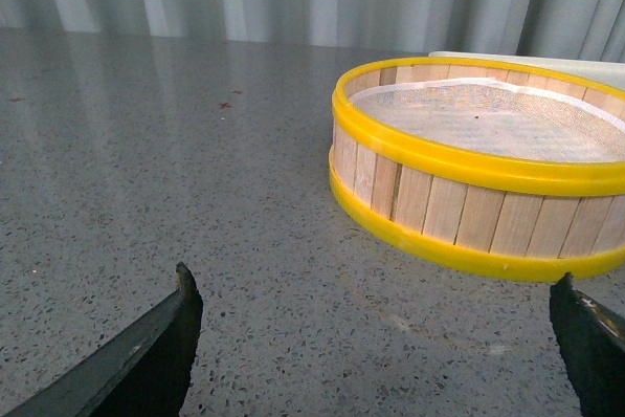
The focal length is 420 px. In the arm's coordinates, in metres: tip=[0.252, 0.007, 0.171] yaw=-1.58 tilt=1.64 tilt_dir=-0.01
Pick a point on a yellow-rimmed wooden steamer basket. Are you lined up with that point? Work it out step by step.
Yellow-rimmed wooden steamer basket: at (471, 211)
Spot straight below the gripper: below the picture
Gap right in the picture ≈ 0.061 m
Gap up in the picture ≈ 0.106 m
Picture right, in the arm's axes = (cos(yaw), sin(yaw)) = (cos(-1.58), sin(-1.58)) = (-0.009, -1.000)
Picture up, in the arm's axes = (-sin(yaw), cos(yaw)) = (1.000, -0.009)
Move = gap right × picture right + gap up × picture up = 0.061 × (-0.009, -1.000) + 0.106 × (1.000, -0.009) = (0.105, -0.062) m
New position = tip + move = (0.252, 0.007) + (0.105, -0.062) = (0.357, -0.055) m
Length of the move = √(0.105² + (-0.062)²) = 0.122 m
Lined up (within 0.02 m)? 0.122 ≥ 0.02, so no
